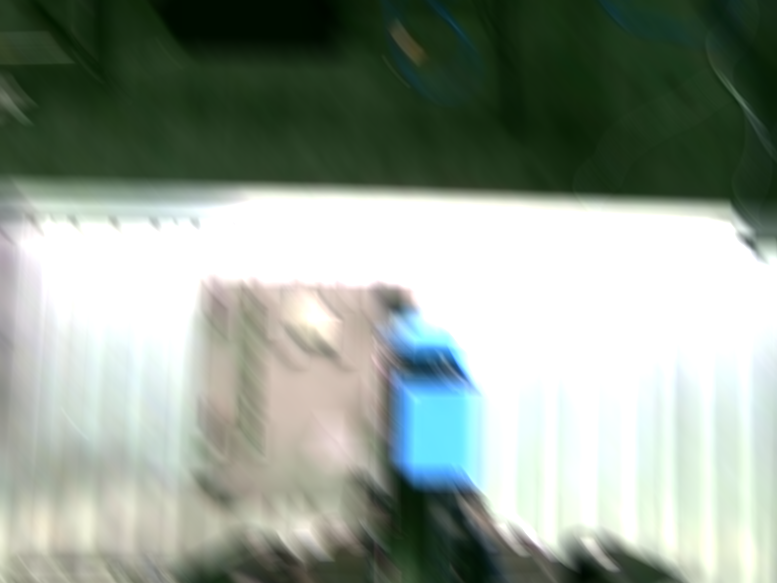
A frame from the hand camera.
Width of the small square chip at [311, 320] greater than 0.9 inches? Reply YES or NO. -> YES
